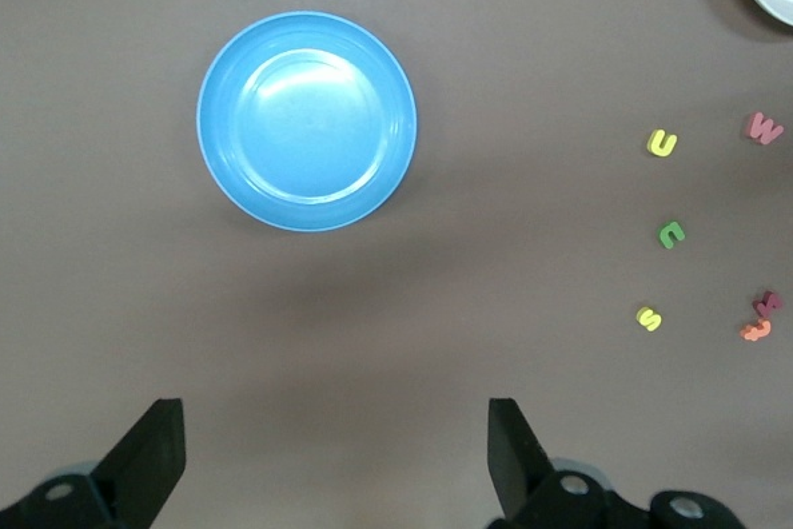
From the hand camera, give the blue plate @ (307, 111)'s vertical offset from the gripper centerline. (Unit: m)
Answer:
Offset is 0.129 m up.
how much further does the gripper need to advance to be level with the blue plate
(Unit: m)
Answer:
Estimated 0.331 m.
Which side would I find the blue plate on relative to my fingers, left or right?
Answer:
My answer: left.
